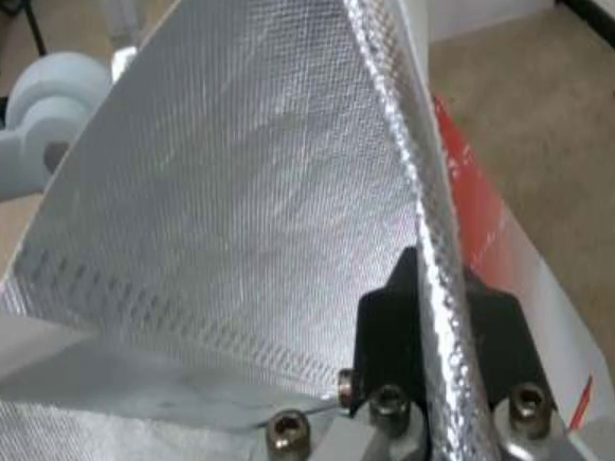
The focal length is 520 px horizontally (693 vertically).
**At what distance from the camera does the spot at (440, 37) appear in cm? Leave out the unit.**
139.4

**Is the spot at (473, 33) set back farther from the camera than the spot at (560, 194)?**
yep

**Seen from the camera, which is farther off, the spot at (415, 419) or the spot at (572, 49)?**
spot at (572, 49)

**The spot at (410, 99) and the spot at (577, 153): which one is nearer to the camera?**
spot at (410, 99)

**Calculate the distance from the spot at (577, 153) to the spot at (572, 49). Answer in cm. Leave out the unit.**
34.5

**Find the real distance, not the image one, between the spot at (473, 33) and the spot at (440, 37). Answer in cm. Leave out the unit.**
9.1

